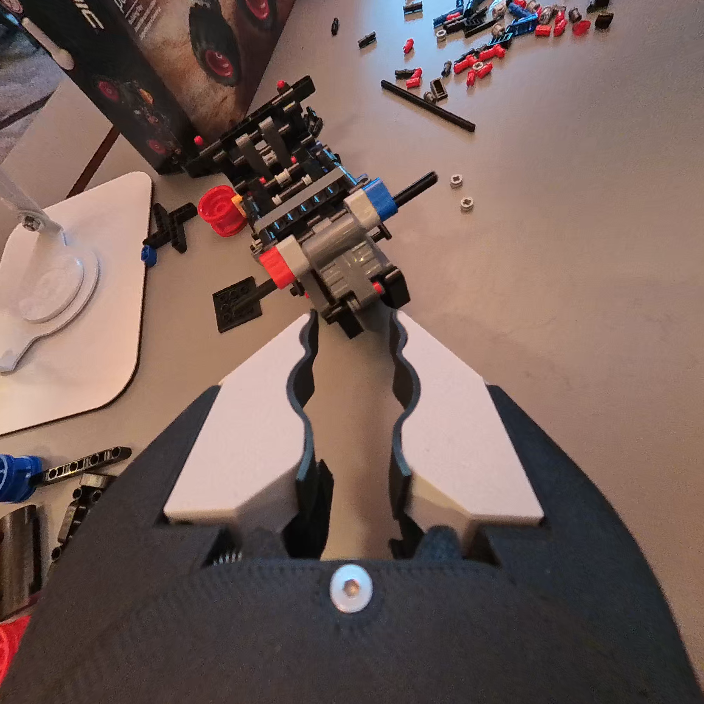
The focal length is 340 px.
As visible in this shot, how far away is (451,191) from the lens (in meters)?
0.220

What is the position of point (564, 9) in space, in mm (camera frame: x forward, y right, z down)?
(239, 150, -242)

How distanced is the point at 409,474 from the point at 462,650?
29mm

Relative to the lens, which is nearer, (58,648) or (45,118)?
(58,648)

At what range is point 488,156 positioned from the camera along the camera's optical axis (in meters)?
0.221

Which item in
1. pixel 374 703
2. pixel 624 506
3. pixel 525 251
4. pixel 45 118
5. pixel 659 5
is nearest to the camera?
pixel 374 703

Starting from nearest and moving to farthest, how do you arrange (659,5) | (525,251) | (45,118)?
(525,251)
(659,5)
(45,118)

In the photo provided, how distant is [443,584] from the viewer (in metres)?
0.050

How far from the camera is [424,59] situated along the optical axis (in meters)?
0.270

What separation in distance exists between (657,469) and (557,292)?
0.091m

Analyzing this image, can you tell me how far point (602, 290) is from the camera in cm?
17.3

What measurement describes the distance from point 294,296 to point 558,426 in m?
0.165

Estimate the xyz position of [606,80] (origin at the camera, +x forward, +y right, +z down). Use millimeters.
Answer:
(216, 162, -173)

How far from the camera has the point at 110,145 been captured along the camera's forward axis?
1.168 feet

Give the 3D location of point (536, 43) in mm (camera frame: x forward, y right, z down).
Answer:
(243, 132, -221)

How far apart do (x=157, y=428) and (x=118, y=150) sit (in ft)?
1.010

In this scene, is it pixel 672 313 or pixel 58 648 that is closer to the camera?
pixel 58 648

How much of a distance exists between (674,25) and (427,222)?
7.93 inches

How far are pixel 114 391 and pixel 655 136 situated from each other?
1.213 feet

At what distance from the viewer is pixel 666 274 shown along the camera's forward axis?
167 millimetres

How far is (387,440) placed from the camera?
0.581ft

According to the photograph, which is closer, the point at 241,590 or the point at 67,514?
the point at 241,590

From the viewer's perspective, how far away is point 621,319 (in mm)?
166
